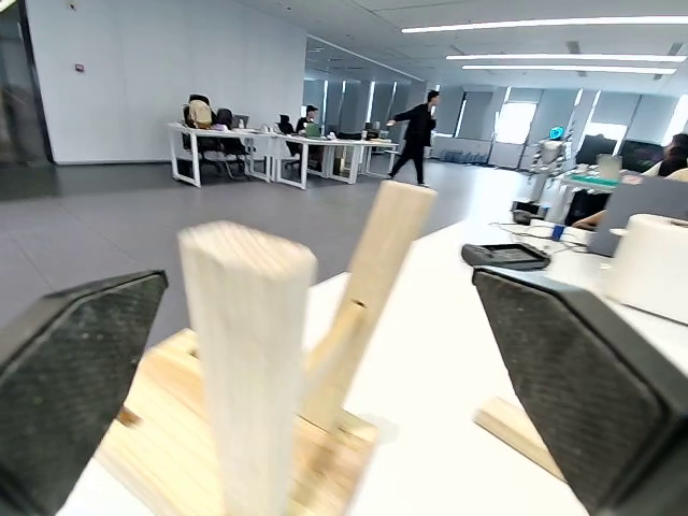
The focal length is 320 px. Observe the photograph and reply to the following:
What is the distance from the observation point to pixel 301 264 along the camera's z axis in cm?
9.6

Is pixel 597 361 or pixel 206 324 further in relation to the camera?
pixel 206 324

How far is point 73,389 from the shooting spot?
70mm

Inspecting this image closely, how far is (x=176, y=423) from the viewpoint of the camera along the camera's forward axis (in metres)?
0.238

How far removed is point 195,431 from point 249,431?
11.8 cm

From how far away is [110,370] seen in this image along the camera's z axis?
0.079 meters

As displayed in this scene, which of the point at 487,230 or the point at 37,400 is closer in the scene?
the point at 37,400

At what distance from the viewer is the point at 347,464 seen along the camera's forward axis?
0.768 feet

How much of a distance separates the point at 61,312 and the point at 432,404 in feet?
1.027

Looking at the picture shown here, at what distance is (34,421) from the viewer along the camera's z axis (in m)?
0.062

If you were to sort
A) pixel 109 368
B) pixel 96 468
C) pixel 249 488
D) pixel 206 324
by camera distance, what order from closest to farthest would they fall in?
pixel 109 368 < pixel 206 324 < pixel 249 488 < pixel 96 468

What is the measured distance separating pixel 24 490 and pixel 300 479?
192mm

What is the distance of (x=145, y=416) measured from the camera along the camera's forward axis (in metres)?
0.240

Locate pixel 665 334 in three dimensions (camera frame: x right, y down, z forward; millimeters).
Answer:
(530, 108, 523)

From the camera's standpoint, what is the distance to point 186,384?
26.8 centimetres

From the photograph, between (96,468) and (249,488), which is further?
(96,468)

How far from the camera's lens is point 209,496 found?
19.5 centimetres

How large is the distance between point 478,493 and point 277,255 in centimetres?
25.2

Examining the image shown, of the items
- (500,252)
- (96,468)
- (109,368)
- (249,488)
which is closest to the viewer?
(109,368)

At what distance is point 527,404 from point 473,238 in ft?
2.886

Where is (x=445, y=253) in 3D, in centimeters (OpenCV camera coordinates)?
(25.3, -3.6, 76.4)

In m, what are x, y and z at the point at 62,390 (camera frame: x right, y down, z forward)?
(-0.057, 0.026, 0.068)
